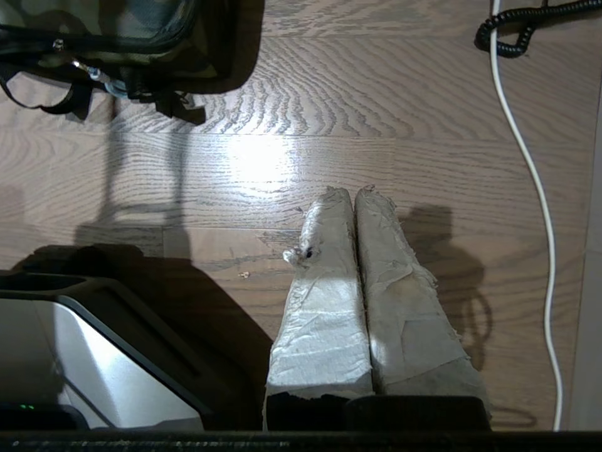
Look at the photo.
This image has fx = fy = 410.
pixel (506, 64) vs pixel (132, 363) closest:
Pixel (132, 363)
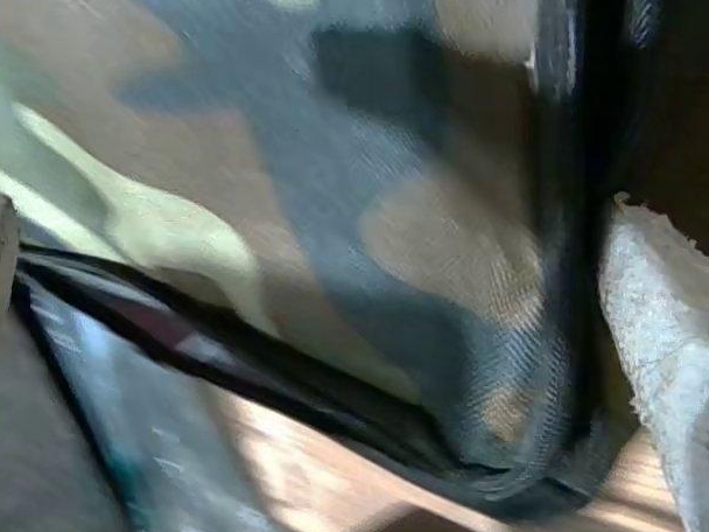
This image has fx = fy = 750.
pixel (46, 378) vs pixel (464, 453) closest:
Pixel (464, 453)
